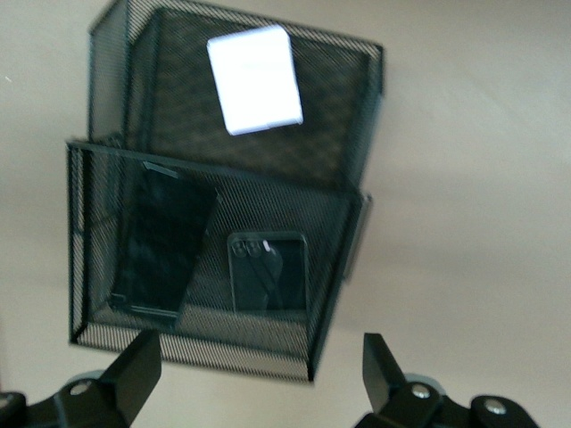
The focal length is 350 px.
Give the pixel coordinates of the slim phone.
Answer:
[161, 245]

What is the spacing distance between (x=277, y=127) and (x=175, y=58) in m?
0.14

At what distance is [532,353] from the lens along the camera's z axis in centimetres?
52.0

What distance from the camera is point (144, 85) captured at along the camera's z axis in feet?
1.28

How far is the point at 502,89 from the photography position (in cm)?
40.5

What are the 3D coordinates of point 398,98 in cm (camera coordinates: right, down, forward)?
(13.1, -13.8, 40.7)

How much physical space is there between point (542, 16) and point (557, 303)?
15.02 inches

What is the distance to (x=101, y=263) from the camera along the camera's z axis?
35.9cm

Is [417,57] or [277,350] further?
[417,57]

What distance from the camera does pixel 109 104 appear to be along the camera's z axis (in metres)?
0.31

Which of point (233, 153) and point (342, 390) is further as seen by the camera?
point (342, 390)

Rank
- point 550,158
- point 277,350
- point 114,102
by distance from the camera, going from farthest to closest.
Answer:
point 550,158
point 277,350
point 114,102

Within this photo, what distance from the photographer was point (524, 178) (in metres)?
0.44

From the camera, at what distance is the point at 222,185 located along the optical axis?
0.41m

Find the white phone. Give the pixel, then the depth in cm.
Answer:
(256, 79), 39.6 cm

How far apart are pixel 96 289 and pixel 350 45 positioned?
1.262ft

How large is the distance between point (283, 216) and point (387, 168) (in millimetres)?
144

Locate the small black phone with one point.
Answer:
(268, 270)

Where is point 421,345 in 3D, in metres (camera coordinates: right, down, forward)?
(0.201, 0.195, 0.515)

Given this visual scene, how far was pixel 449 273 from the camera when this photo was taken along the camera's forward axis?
478 mm
